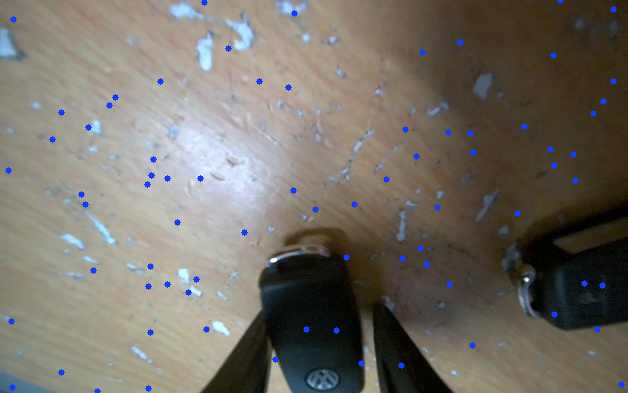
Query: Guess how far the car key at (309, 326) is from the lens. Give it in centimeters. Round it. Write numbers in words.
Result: eight centimetres
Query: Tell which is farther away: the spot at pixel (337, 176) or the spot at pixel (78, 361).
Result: the spot at pixel (78, 361)
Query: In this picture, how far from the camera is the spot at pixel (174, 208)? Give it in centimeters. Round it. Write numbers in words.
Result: eight centimetres
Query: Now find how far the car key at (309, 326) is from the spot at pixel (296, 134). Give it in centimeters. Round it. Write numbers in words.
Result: six centimetres
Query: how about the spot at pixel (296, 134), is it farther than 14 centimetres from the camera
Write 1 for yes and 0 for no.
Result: 0
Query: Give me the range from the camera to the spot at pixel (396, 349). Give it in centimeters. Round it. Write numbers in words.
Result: seven centimetres
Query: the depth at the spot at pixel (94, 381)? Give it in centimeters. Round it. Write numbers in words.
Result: eleven centimetres
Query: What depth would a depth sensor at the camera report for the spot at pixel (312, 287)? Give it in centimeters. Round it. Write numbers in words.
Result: seven centimetres
